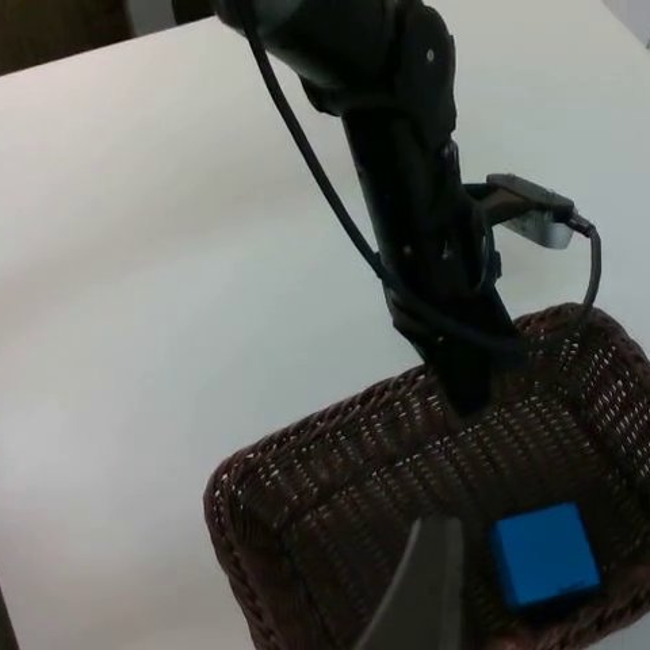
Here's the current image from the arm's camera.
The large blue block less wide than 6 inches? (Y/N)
Y
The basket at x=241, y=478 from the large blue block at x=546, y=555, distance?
Close to 7.4 inches.
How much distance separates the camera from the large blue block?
About 19.2 inches.
